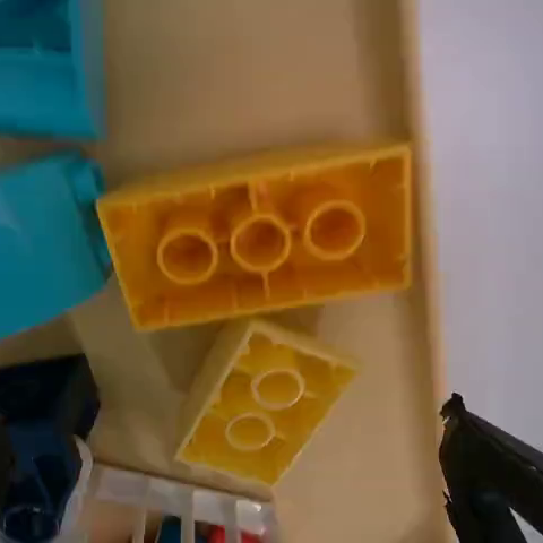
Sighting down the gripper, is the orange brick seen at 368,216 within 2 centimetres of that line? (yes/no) No.
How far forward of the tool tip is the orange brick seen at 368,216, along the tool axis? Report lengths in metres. Roughly 0.026 metres ahead of the tips.
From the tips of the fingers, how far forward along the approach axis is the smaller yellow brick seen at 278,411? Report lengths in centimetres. Approximately 2.5 centimetres.
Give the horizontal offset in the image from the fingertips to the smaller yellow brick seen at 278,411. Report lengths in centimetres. That's 1.4 centimetres to the right.
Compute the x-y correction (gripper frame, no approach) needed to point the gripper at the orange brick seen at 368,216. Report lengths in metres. Go 0.032 metres to the right and 0.041 metres up.
